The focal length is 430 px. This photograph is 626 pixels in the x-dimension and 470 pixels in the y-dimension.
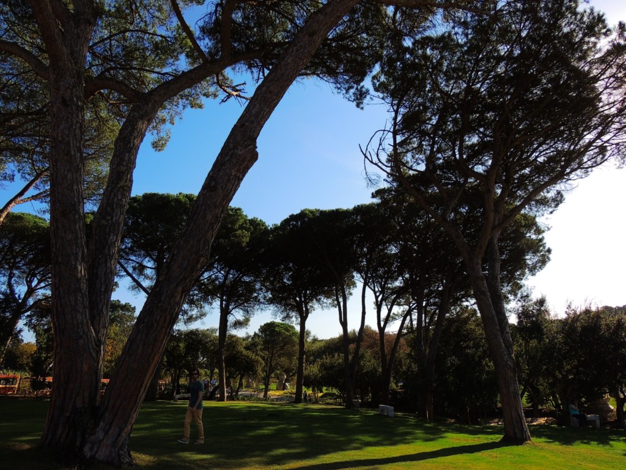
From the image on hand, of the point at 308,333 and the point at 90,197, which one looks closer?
the point at 90,197

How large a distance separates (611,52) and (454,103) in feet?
11.3

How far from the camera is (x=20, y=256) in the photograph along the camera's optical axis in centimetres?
1853

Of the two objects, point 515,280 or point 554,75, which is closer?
point 554,75

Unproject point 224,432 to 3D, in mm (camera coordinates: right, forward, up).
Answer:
(-1830, 8820, -4085)

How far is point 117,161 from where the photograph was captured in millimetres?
5520

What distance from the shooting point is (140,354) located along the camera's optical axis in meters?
4.30

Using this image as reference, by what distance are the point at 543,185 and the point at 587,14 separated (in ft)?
12.5

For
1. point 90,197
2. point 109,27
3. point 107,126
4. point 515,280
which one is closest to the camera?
point 109,27

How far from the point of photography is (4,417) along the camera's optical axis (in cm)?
970

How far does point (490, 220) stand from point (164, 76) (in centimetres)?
813

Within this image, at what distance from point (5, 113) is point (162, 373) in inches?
820

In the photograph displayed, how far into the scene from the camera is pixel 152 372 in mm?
4367

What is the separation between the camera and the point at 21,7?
26.2 ft

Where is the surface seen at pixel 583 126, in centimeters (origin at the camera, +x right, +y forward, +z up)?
(672, 1057, 269)

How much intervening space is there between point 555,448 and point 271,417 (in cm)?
727

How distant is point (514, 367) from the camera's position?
377 inches

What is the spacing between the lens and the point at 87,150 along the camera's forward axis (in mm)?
11797

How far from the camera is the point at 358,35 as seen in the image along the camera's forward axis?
887 cm

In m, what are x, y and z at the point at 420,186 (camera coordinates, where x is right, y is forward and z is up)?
(3.37, 13.28, 1.52)

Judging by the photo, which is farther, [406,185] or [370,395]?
[370,395]

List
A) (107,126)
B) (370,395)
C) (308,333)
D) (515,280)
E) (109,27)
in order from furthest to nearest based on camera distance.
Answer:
1. (308,333)
2. (370,395)
3. (515,280)
4. (107,126)
5. (109,27)

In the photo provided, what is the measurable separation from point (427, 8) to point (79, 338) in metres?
8.50
